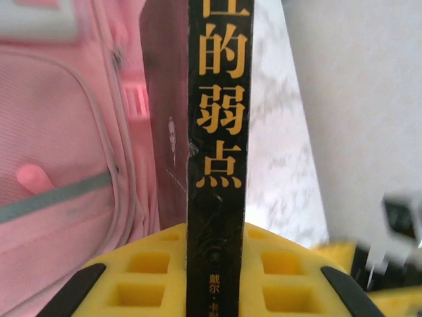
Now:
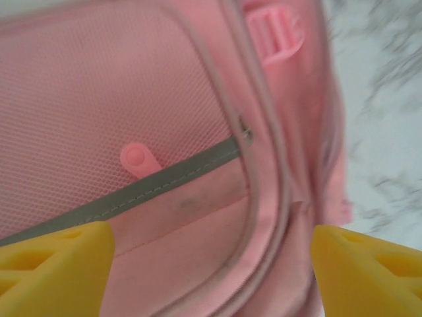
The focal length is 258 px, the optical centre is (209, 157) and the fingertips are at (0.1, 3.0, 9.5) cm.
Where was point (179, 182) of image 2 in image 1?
[66, 198]
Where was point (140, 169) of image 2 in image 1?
[34, 186]
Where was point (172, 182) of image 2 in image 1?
[60, 198]
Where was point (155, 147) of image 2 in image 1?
[48, 169]
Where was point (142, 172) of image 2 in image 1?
[37, 189]
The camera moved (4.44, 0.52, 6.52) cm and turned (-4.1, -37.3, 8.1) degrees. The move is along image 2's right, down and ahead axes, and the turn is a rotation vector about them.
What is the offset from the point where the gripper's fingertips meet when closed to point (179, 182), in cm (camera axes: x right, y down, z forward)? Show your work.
Match in image 1: (66, 198)
Lens distortion: small
With the camera's turn undone = (66, 198) rotated by (4.1, 37.3, -8.1) degrees = (252, 181)
Parallax in x = 252 - 179 = 73 px
Pixels from centre = 252 - 209 = 43 px
Depth = (focal length * move right - pixels from centre * move ahead) / parallax = (258 * 4.44 - 43 * 6.52) / 73 = (1145.52 - 280.36) / 73 = 865.16 / 73 = 11.9 cm
Right of the camera = (x - centre x) * depth / focal length = (179 - 209) * 11.9 / 258 = -1.4 cm
Down from the camera = (y - centre y) * depth / focal length = (182 - 157) * 11.9 / 258 = 1.2 cm
From the fingertips = (right, down, depth) - fingertips = (-1.4, 1.2, 11.9) - (0.1, 3.0, 9.5) = (-1.5, -1.8, 2.4) cm
Is that point where the fingertips would close? no
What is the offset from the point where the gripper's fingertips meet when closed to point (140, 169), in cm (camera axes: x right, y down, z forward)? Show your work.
Match in image 1: (34, 186)
Lens distortion: small
With the camera's turn undone = (34, 186) rotated by (4.1, 37.3, -8.1) degrees = (227, 173)
Parallax in x = 227 - 140 = 87 px
Pixels from centre = 227 - 209 = 18 px
Depth = (focal length * move right - pixels from centre * move ahead) / parallax = (258 * 4.44 - 18 * 6.52) / 87 = (1145.52 - 117.36) / 87 = 1028.16 / 87 = 11.8 cm
Right of the camera = (x - centre x) * depth / focal length = (140 - 209) * 11.8 / 258 = -3.2 cm
Down from the camera = (y - centre y) * depth / focal length = (169 - 157) * 11.8 / 258 = 0.5 cm
From the fingertips = (right, down, depth) - fingertips = (-3.2, 0.5, 11.8) - (0.1, 3.0, 9.5) = (-3.3, -2.5, 2.3) cm
Is that point where the fingertips would close? no
